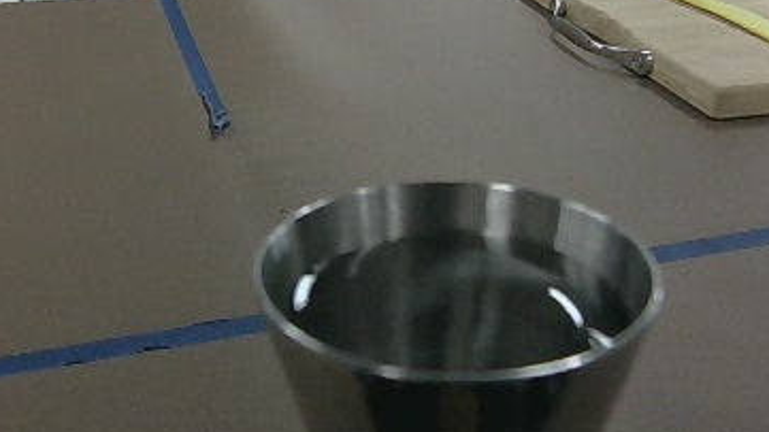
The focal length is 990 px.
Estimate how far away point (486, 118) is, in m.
0.483
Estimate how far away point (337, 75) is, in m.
0.538
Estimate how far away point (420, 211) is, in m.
0.139
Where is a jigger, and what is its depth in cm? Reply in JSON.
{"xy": [459, 352], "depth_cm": 13.8}
